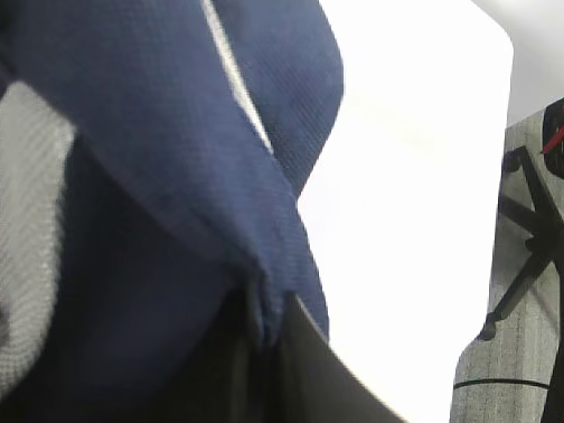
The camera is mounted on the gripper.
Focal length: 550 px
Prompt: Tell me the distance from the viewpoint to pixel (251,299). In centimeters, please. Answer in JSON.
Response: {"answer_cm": 10.4}

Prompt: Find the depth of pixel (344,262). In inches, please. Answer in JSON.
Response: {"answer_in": 16.4}

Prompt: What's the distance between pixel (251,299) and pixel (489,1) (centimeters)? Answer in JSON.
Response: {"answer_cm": 71.7}

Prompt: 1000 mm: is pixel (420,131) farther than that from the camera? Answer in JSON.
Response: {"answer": false}

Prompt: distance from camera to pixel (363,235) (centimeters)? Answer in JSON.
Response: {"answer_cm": 43.6}

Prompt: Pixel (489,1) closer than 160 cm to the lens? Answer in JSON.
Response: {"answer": true}

